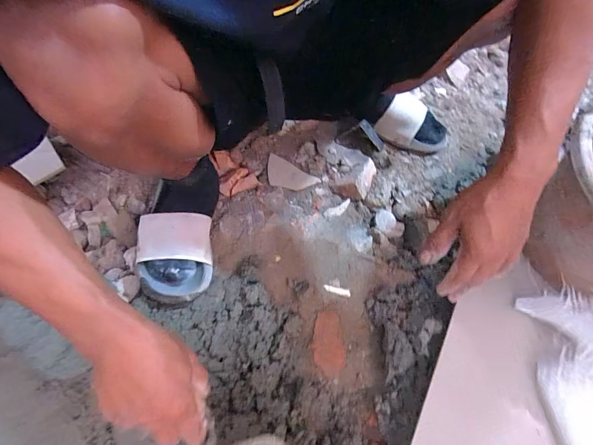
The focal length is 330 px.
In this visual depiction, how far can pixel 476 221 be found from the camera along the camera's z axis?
12.30 inches

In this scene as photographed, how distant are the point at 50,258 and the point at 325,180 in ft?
1.492

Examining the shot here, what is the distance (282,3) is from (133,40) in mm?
117

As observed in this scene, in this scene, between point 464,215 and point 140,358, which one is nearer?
point 140,358

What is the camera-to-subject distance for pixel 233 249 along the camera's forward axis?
549 mm

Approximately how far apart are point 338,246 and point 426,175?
239 mm

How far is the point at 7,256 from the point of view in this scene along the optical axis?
0.831 feet

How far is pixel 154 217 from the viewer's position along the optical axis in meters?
0.500

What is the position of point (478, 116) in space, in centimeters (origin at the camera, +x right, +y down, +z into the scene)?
(38.6, -22.4, 69.3)

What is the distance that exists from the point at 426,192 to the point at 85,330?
21.87 inches

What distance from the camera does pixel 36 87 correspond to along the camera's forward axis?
0.692 feet

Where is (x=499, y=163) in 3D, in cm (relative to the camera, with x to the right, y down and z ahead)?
(18.9, -5.5, 30.4)

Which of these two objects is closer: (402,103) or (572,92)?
(572,92)

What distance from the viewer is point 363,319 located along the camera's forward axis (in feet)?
1.614

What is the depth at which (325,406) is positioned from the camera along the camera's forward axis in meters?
0.428

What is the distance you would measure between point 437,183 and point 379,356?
1.114 feet

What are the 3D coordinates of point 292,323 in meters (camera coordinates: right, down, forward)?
(-0.006, 0.149, 0.480)

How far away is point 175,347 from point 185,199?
0.262 metres

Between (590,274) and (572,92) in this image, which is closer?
(572,92)

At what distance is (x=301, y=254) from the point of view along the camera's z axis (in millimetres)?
539

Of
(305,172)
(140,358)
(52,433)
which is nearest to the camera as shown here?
(140,358)

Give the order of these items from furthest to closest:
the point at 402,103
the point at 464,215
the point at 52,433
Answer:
the point at 402,103, the point at 52,433, the point at 464,215

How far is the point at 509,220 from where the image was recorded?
1.028 feet
